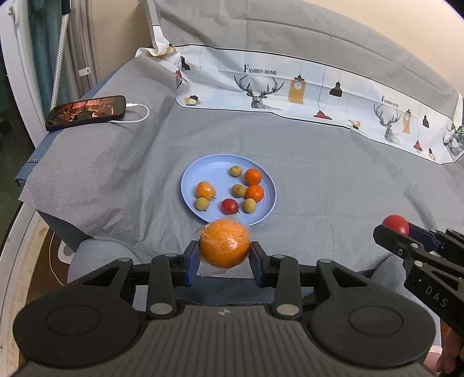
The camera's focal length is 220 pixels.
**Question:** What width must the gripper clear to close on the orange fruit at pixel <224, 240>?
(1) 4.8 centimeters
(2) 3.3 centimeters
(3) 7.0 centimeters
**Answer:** 2

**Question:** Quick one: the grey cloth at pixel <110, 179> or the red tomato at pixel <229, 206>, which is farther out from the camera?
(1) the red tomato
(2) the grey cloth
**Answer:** 1

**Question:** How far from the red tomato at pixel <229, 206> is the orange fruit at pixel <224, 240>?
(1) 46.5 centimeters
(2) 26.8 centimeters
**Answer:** 2

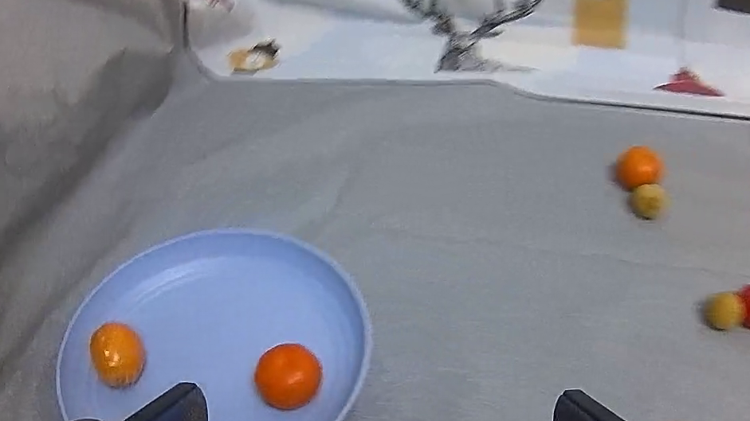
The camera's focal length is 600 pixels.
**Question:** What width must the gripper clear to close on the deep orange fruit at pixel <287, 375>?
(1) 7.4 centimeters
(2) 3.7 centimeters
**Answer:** 2

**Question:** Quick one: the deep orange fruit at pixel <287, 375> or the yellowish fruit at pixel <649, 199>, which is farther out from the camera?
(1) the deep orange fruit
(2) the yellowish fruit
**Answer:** 2

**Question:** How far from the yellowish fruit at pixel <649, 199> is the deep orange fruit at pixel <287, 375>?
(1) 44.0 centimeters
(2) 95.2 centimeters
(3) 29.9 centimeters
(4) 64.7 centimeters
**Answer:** 3

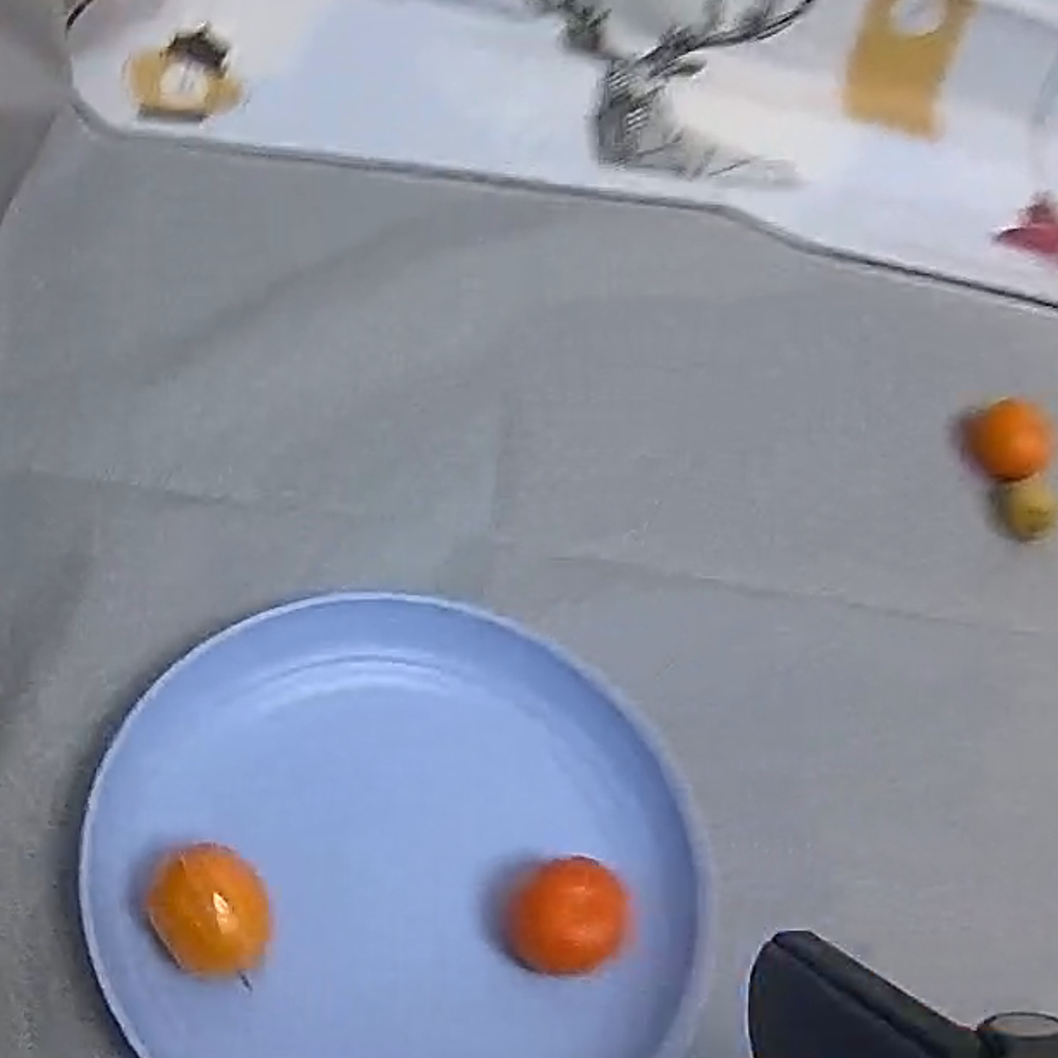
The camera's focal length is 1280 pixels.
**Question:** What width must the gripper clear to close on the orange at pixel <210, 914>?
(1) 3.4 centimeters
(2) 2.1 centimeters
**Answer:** 1

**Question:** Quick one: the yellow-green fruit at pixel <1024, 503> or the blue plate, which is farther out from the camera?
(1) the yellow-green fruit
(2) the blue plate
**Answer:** 1

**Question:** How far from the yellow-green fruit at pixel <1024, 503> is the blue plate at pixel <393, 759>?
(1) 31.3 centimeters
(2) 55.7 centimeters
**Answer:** 1

